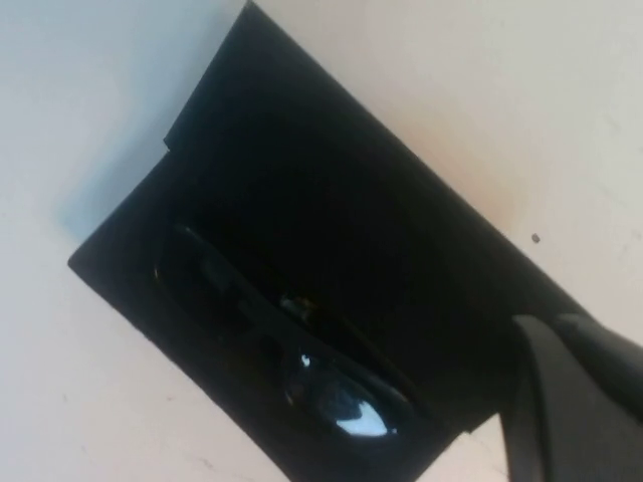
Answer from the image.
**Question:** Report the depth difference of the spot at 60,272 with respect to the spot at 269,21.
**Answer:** about 0.081 metres

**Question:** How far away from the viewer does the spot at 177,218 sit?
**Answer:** about 0.263 metres

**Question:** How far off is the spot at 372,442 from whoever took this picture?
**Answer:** about 0.254 metres

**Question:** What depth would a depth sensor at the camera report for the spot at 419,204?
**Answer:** about 0.231 metres

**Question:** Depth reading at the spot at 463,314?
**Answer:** about 0.237 metres

